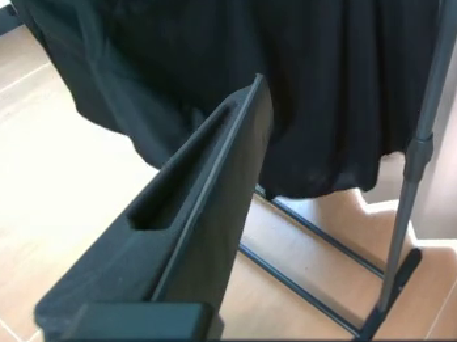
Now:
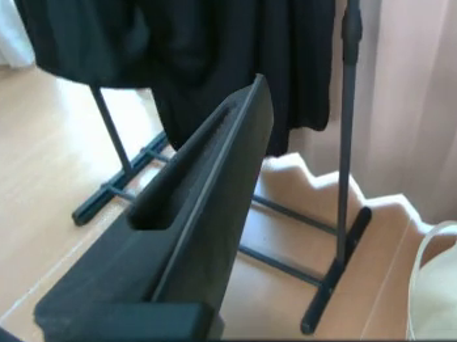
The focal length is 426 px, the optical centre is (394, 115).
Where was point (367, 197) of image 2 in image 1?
[419, 236]
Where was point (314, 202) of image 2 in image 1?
[362, 232]
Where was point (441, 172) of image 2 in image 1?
out of view
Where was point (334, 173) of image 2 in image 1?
[388, 203]
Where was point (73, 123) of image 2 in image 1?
hidden
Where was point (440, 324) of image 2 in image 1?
out of view
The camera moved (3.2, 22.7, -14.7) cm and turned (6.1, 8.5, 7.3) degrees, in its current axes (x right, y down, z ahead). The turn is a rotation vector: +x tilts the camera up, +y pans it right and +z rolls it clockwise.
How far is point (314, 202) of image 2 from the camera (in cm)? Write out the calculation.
In image 1: (362, 232)
Lens distortion: small
Corrected for the turn = (362, 232) rotated by (-6.1, -8.5, -7.3) degrees = (314, 293)
Parallax in y = 293 - 202 = 91 px
Pixels from centre = 293 - 115 = 178 px
Depth = (focal length * move down - pixels from centre * move ahead) / parallax = (426 * 22.7 - 178 * (-14.7)) / 91 = (9670.2 - (-2616.6)) / 91 = 12286.8 / 91 = 135.0 cm
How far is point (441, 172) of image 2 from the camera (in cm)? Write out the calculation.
In image 1: out of view, so can't triangulate
Depth by eye: about 116.0 cm
